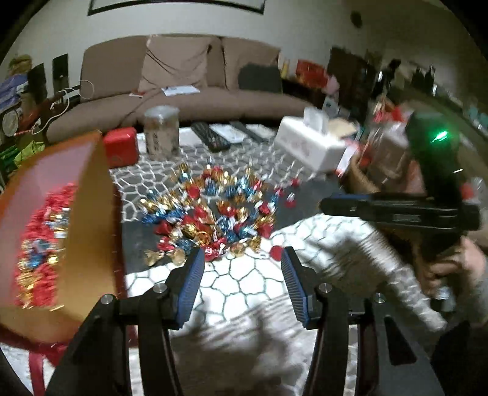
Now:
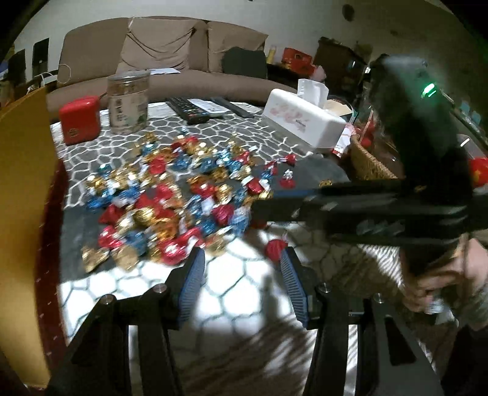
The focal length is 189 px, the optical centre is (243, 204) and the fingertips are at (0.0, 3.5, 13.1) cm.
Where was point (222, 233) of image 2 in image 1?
[242, 241]
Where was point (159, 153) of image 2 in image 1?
[194, 182]
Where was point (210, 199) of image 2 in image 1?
[233, 218]
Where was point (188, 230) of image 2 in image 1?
[218, 239]
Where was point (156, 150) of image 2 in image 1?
[190, 178]
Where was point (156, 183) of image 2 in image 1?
[193, 205]
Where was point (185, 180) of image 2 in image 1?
[215, 203]
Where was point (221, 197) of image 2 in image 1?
[240, 217]
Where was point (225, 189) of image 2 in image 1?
[243, 211]
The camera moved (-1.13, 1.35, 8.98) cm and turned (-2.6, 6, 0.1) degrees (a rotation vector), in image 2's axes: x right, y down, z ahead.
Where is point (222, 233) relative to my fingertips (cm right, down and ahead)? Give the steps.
Same point in image 1: (242, 241)
Lens distortion: small
Corrected for the turn = (242, 241) rotated by (2.6, -6, -0.1) degrees = (222, 232)
Parallax in y = 232 - 233 = -1 px, too small to triangulate
Depth by eye ~ 17.4 cm
Right of the camera = (x - centre x) * depth / focal length = (222 - 243) * 17.4 / 189 = -1.9 cm
Down from the camera = (y - centre y) * depth / focal length = (233 - 204) * 17.4 / 189 = 2.7 cm
Offset = (right, down, depth) - fingertips = (-1.9, 2.7, 17.4) - (0.0, 3.5, 13.1) = (-1.9, -0.8, 4.3) cm
Would closing now pinch that exact spot? no
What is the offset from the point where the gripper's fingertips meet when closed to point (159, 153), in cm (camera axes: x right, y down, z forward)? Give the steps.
Same point in image 1: (194, 182)
Lens distortion: too large to triangulate
Depth by eye ~ 23.0 cm
Right of the camera ~ -11.3 cm
Down from the camera ~ -6.9 cm
Offset = (right, down, depth) - fingertips = (-11.3, -6.9, 23.0) - (0.0, 3.5, 13.1) = (-11.3, -10.4, 9.9) cm
Would closing now pinch that exact spot? no
